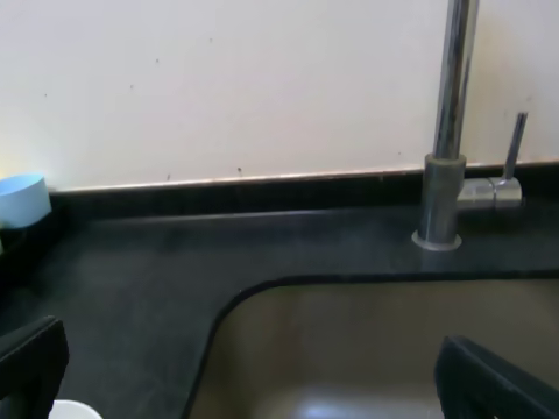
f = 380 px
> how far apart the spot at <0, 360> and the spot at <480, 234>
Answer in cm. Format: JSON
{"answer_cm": 44.7}
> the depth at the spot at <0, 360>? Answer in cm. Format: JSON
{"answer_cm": 7.0}
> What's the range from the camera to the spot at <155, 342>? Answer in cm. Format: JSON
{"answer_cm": 31.6}
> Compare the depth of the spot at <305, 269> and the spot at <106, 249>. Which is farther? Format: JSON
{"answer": "spot at <106, 249>"}
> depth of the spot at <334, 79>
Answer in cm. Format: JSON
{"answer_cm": 45.0}
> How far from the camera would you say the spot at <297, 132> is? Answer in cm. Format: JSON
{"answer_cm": 47.7}
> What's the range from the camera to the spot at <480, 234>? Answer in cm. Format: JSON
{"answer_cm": 42.6}
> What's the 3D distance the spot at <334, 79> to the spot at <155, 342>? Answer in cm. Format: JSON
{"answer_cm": 34.1}
